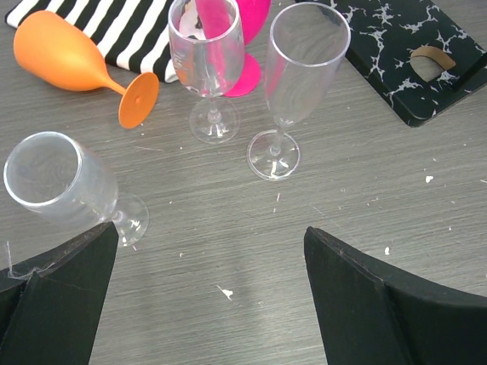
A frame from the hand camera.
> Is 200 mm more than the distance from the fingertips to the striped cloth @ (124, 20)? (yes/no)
No
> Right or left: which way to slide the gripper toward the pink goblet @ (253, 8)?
right
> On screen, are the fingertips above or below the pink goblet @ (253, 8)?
Below
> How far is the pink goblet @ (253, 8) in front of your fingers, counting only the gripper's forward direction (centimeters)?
24.8
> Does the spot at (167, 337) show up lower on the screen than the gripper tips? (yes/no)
Yes
